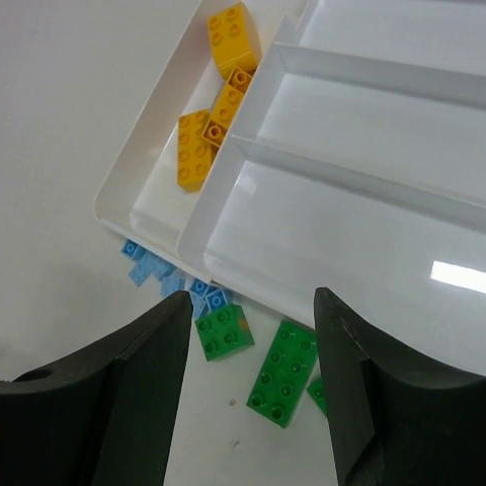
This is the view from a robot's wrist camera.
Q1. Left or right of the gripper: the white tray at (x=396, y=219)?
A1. right

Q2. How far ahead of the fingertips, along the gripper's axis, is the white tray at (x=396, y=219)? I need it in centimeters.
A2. 11 centimeters

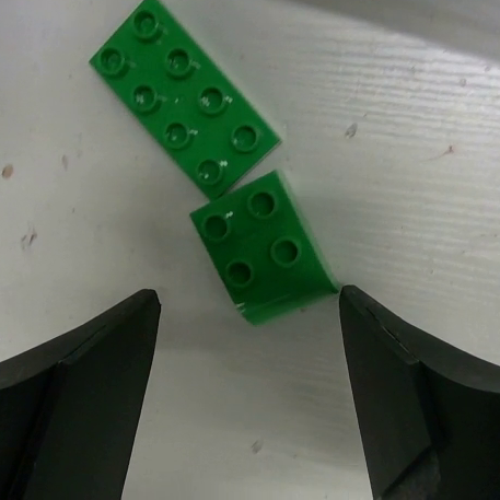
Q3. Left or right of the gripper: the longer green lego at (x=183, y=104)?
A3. left

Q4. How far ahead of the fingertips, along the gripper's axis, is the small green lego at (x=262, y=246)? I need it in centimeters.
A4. 1 centimeter

